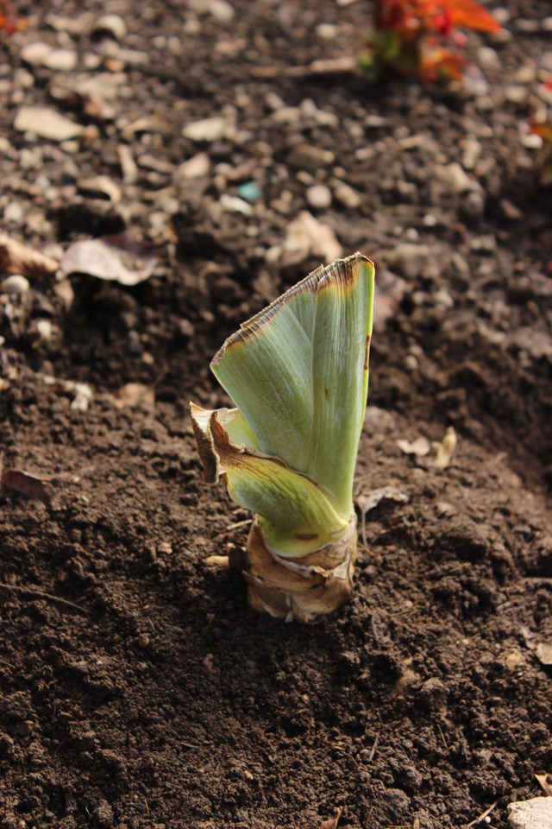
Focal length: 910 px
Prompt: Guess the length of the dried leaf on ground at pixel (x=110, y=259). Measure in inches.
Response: ~2.0 inches

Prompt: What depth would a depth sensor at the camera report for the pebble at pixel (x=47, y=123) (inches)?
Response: ~22.1 inches

